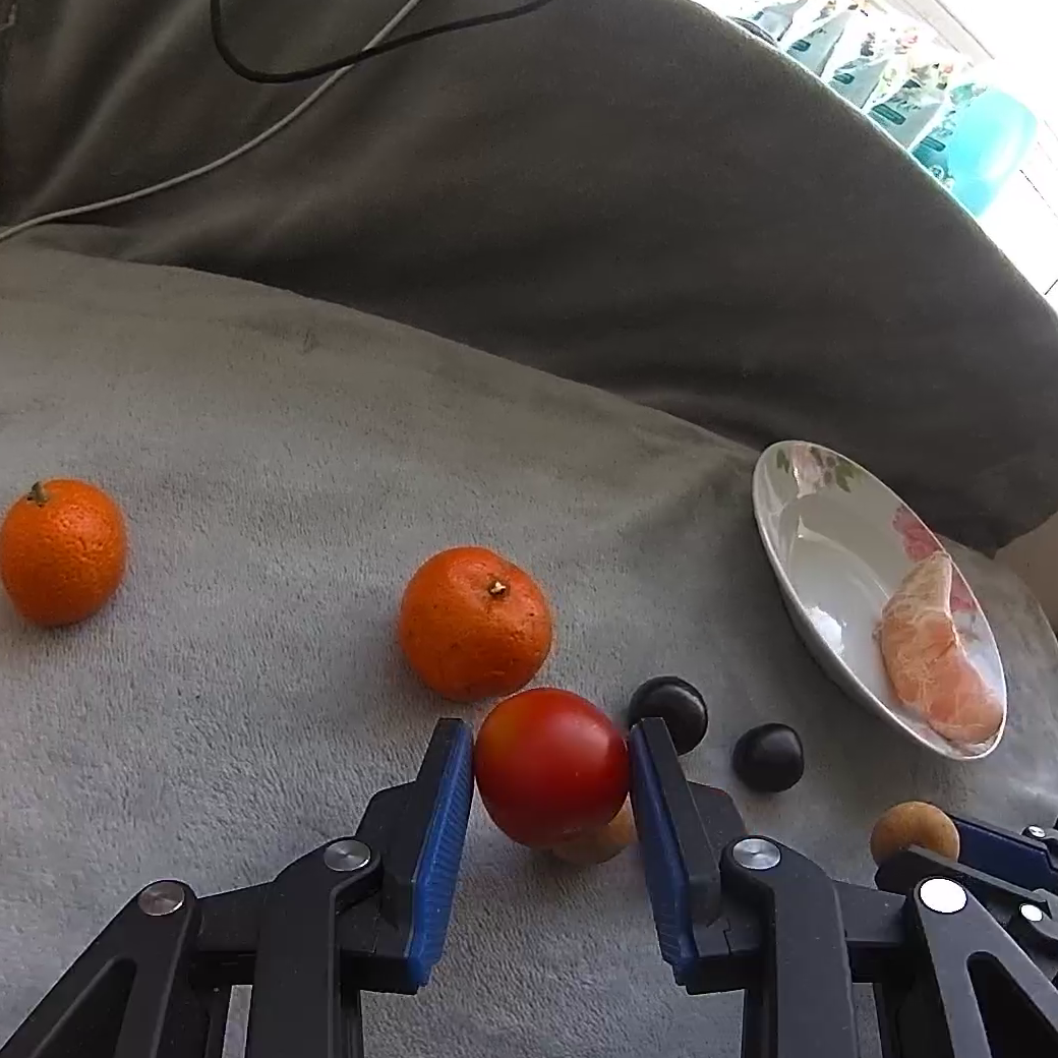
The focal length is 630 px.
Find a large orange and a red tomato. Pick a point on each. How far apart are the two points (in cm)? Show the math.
Large orange: at (475, 622), depth ≈ 14.8 cm
Red tomato: at (549, 760), depth ≈ 11.1 cm
Difference in the image plane ≈ 2.9 cm
Depth difference = 14.8 − 11.1 = 3.7 cm
Distance = √(difference in the image plane² + depth difference²) = √(2.9² + 3.7²) = 4.7 cm
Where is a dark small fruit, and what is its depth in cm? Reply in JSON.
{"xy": [673, 700], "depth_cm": 17.7}
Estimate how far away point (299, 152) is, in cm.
21.6
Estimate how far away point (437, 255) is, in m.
0.260
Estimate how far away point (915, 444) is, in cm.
37.8
